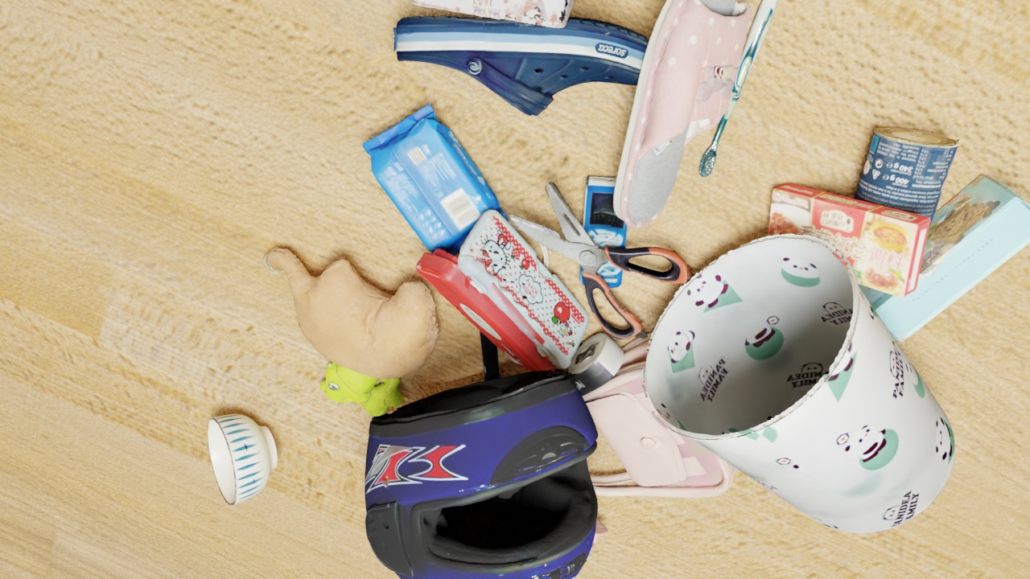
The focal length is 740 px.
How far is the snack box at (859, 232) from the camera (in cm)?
73.1
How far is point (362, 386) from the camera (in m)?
0.921
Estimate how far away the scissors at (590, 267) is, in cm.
80.5
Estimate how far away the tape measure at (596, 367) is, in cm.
85.5
